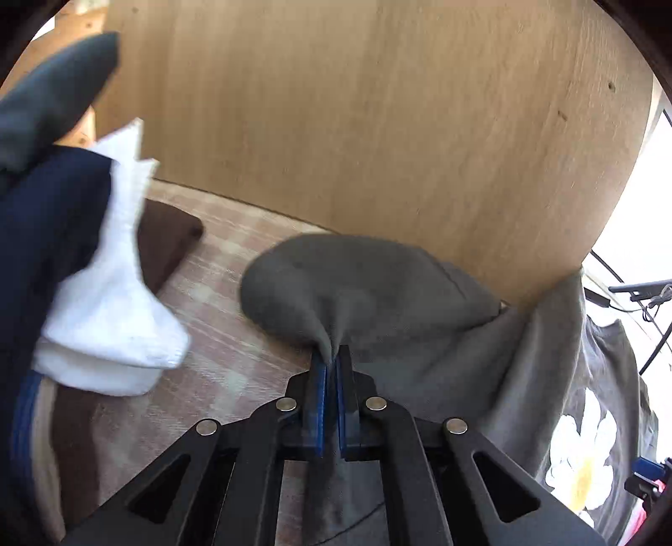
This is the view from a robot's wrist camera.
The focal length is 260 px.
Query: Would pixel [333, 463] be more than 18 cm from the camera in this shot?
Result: no
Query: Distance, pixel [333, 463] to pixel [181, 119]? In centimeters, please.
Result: about 24.7 cm
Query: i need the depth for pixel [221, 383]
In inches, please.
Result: about 4.2 in
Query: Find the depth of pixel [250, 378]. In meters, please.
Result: about 0.111 m
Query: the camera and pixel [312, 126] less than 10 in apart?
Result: yes
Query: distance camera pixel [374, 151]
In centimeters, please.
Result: about 14.0 cm
